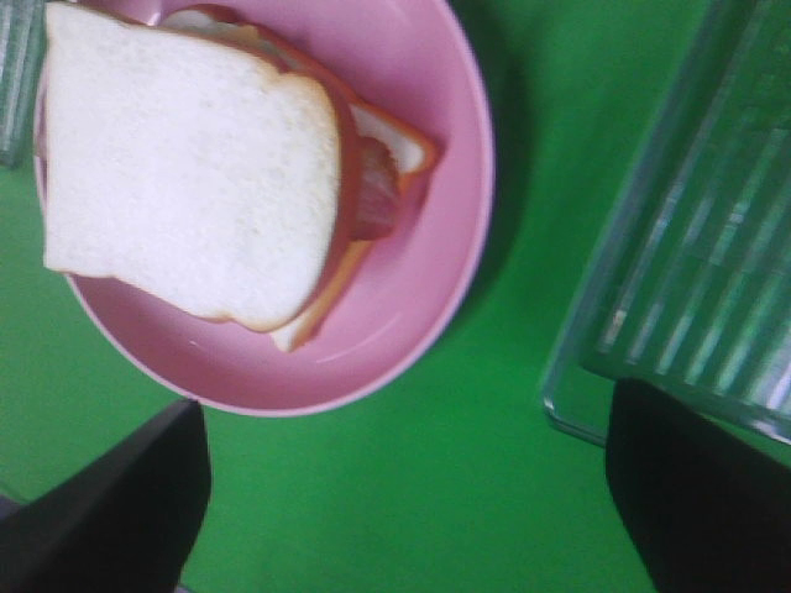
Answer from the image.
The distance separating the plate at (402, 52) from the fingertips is 0.167 m.
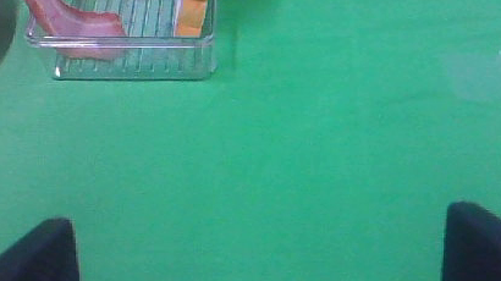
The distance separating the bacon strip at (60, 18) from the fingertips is 0.385 m.
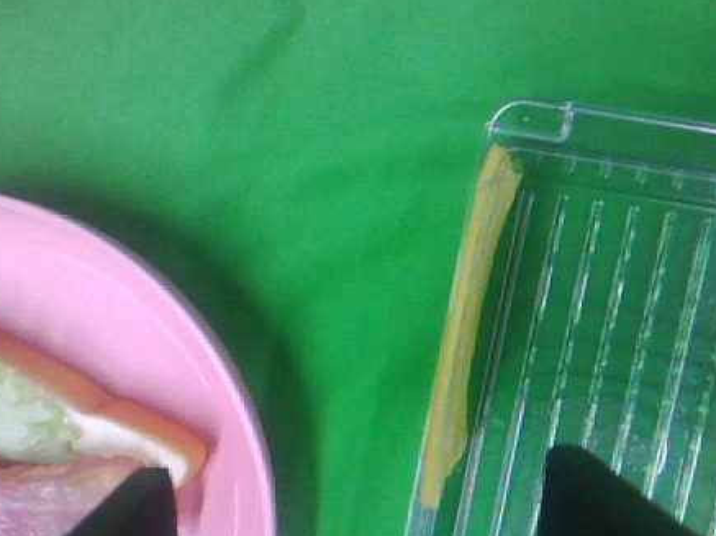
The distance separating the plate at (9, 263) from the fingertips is 0.197 m.
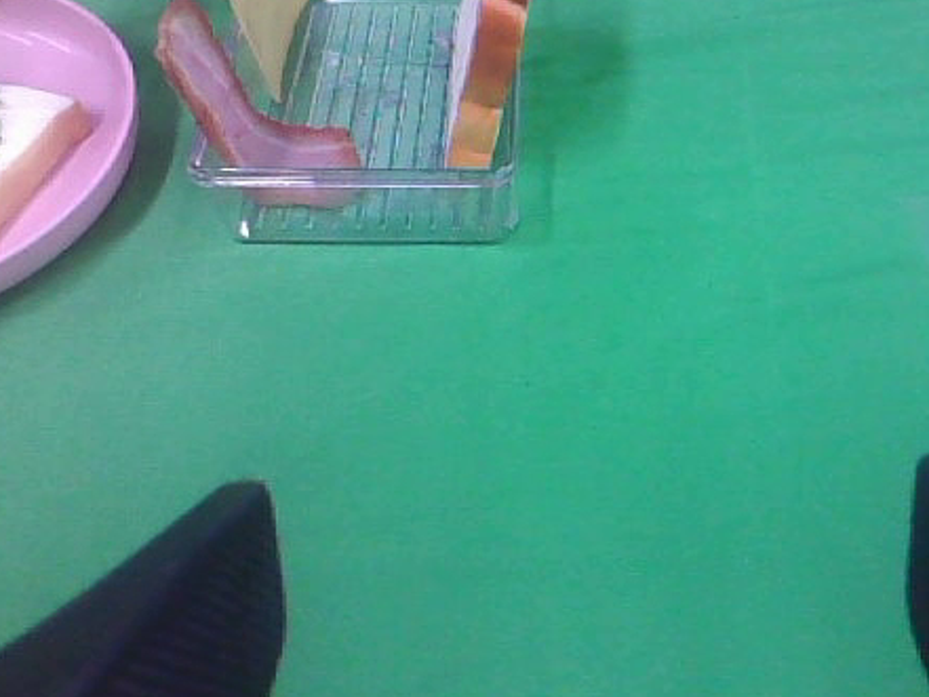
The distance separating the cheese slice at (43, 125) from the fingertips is 0.435 m.
